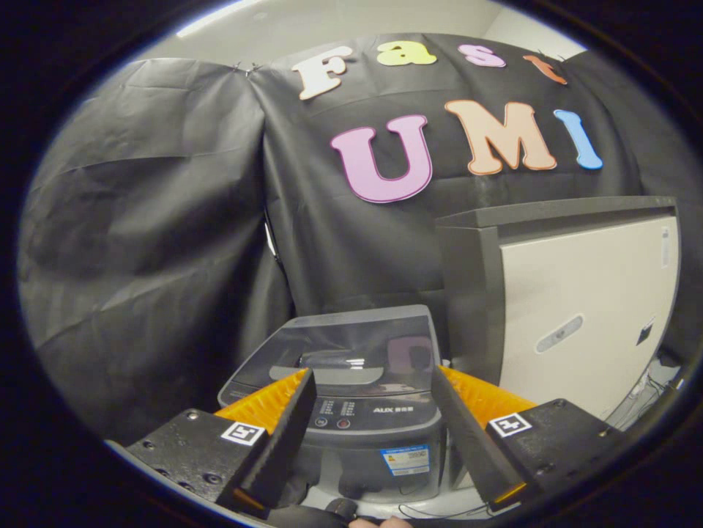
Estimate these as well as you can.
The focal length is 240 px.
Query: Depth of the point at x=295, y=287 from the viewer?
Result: 17.1 in.
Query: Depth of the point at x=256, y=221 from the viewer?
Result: 16.5 in.
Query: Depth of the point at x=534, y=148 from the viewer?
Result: 10.9 in.
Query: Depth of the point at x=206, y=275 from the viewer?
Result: 13.8 in.
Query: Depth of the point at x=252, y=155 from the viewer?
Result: 15.1 in.
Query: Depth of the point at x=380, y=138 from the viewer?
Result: 14.2 in.
